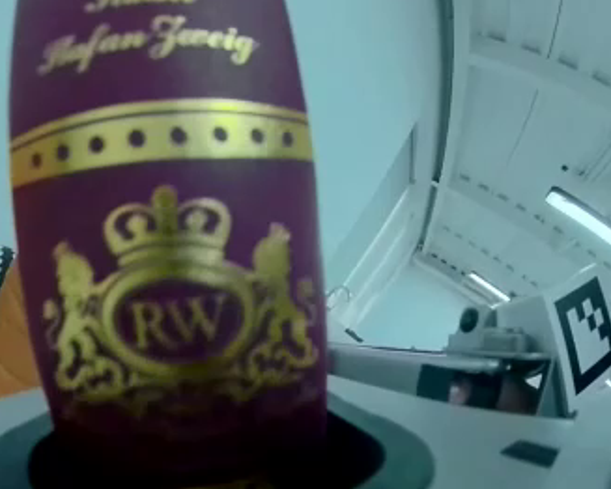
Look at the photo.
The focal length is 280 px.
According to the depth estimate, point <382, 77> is 1.262 meters from the camera.
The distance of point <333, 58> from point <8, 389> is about 1.254 meters.
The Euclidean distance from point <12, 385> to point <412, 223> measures 4.598 meters.
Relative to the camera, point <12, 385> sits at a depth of 0.270 meters.
